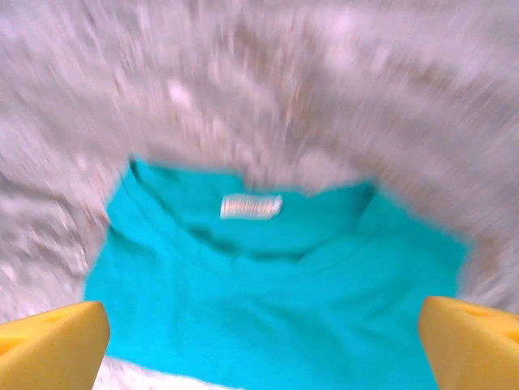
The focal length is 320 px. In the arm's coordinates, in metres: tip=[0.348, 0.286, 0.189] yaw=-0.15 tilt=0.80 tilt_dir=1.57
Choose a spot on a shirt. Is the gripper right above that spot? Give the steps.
Shirt: at (267, 301)
Going straight down, the gripper lands at: (296, 310)
Gap right in the picture ≈ -0.021 m
Gap up in the picture ≈ 0.008 m
Picture right, in the arm's axes = (cos(yaw), sin(yaw)) = (cos(-0.15), sin(-0.15)) = (0.989, -0.149)
Picture up, in the arm's axes = (-sin(yaw), cos(yaw)) = (0.149, 0.989)
Move = gap right × picture right + gap up × picture up = -0.021 × (0.989, -0.149) + 0.008 × (0.149, 0.989) = (-0.020, 0.011) m
Target = tip + move = (0.348, 0.286) + (-0.020, 0.011) = (0.328, 0.297) m
Length of the move = √((-0.020)² + 0.011²) = 0.023 m
Lined up (within 0.02 m)? 0.023 ≥ 0.02, so no
